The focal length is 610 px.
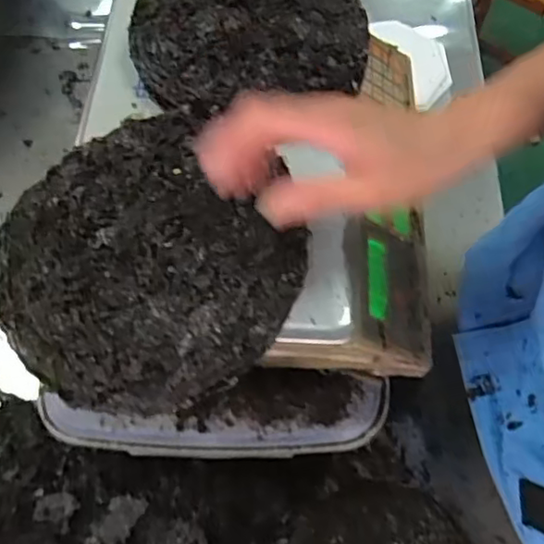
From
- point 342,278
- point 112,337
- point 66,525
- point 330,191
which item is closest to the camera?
point 330,191

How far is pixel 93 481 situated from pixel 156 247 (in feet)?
1.043

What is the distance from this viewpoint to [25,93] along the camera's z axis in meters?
0.831

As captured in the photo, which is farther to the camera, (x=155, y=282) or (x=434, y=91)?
(x=434, y=91)

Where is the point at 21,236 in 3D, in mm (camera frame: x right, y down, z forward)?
(-169, -27, 420)

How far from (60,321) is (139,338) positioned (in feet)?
0.168

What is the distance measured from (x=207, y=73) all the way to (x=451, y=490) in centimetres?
48.2

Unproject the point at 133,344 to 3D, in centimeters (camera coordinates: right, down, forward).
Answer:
(-8.7, 4.2, 40.2)

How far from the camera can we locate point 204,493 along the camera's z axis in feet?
2.120

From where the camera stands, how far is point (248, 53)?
0.487 meters

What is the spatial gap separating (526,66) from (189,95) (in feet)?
0.837

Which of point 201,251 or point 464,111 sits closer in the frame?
point 464,111

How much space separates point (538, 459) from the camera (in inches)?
18.61

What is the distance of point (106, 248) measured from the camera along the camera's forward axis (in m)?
0.419

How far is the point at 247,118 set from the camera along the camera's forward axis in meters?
0.333

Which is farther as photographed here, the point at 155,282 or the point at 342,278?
the point at 342,278

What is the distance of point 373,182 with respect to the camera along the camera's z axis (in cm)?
34.0

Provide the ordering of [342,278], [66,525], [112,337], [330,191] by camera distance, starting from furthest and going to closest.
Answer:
[66,525] → [342,278] → [112,337] → [330,191]

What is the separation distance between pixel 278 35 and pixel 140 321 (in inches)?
10.44

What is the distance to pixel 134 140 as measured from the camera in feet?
1.437

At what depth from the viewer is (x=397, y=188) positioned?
343 millimetres

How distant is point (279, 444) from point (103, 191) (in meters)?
0.256

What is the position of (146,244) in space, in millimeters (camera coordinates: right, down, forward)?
(-85, -22, 419)
